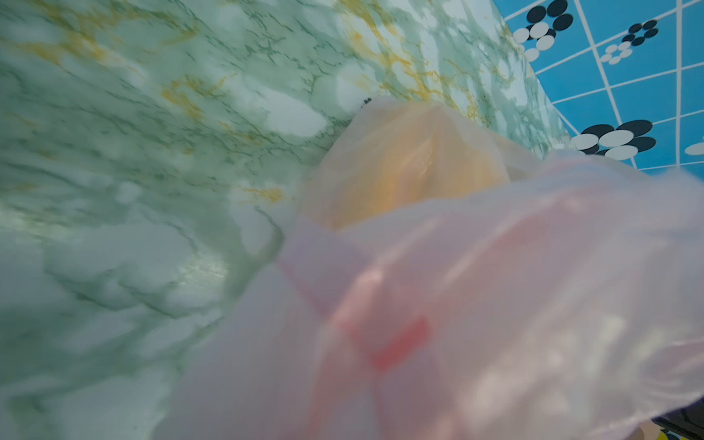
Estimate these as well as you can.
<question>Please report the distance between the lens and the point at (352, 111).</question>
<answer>about 186 mm</answer>
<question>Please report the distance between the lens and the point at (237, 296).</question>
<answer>about 140 mm</answer>
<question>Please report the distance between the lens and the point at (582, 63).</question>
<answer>about 407 mm</answer>
